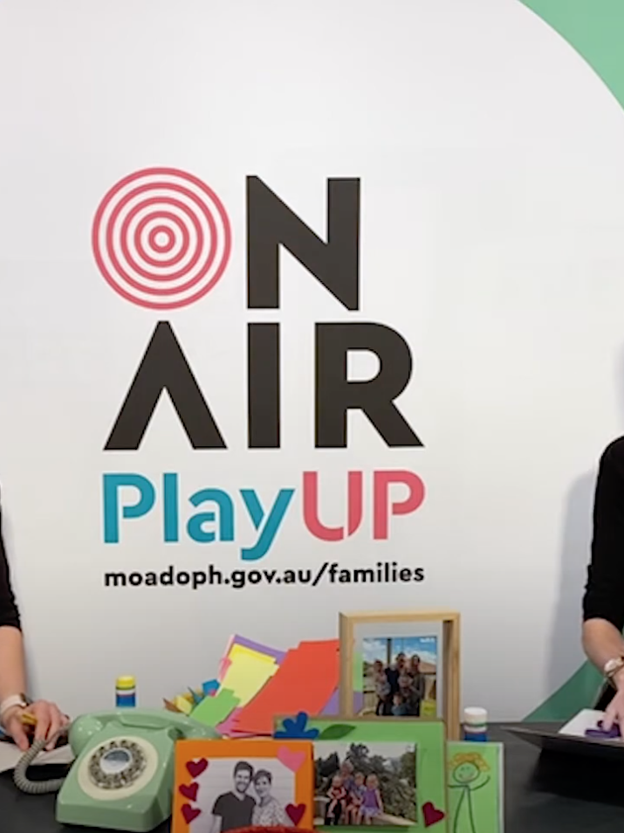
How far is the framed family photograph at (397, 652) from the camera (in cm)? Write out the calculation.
Opposite edges: (449, 610), (449, 739)
True size ≈ 19.3 cm
Size in pixels = 739 − 610 = 129 px
Focal length ≈ 1120 px
Depth = focal length × true size / size in pixels = 1120 × 19.3 / 129 = 167.6 cm
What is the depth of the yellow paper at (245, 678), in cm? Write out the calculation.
Opposite edges: (275, 659), (239, 702)
True size ≈ 10.0 cm
Size in pixels = √((275 − 239)² + (702 − 659)²) = 56 px
Depth = focal length × true size / size in pixels = 1120 × 10.0 / 56 = 200.0 cm
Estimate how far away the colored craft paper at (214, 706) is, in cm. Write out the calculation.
Opposite edges: (199, 722), (233, 691)
True size ≈ 7.7 cm
Size in pixels = √((233 − 199)² + (722 − 691)²) = 46 px
Depth = focal length × true size / size in pixels = 1120 × 7.7 / 46 = 187.5 cm
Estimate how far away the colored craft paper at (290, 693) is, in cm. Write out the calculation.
Opposite edges: (338, 639), (258, 735)
True size ≈ 21.7 cm
Size in pixels = √((338 − 258)² + (735 − 639)²) = 125 px
Depth = focal length × true size / size in pixels = 1120 × 21.7 / 125 = 194.4 cm
